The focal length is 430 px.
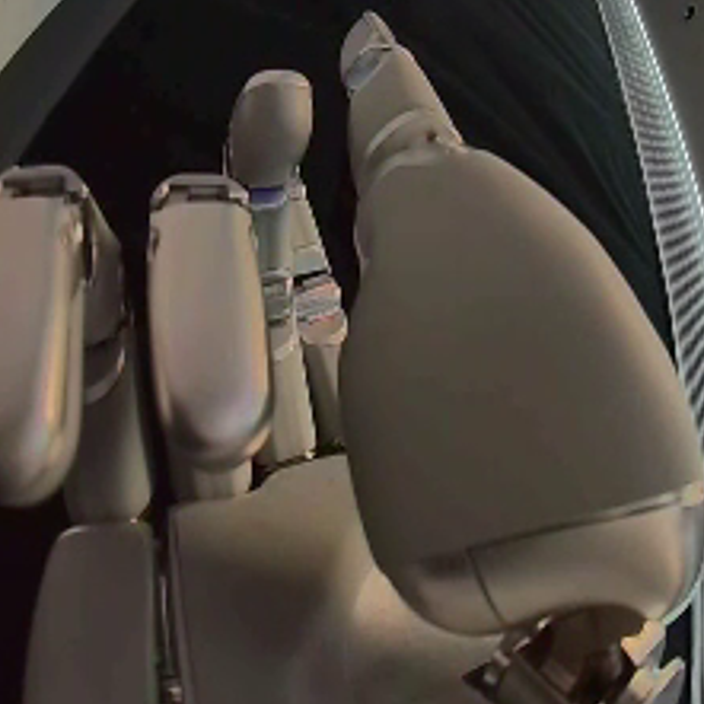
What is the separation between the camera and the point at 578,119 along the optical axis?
4.686ft

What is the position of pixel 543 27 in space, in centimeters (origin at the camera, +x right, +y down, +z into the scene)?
(82.7, -107.8, 147.1)

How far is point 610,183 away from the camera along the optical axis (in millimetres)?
1462

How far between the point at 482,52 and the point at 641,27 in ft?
4.997

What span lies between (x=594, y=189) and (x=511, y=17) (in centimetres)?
62.4

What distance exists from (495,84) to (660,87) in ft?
4.186

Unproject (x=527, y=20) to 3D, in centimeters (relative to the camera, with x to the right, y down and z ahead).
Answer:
(71.7, -104.4, 140.0)

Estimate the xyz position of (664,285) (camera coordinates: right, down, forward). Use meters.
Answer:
(1.338, -0.155, 1.545)

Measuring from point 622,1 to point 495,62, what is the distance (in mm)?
1668

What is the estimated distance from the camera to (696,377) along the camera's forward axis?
1.349 metres

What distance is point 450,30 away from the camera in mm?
1086

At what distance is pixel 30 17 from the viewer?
0.590 ft

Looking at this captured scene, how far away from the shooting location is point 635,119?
1761mm

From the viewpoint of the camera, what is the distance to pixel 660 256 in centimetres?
156.8

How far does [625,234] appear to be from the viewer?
4.686 ft

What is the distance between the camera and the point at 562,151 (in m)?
1.289
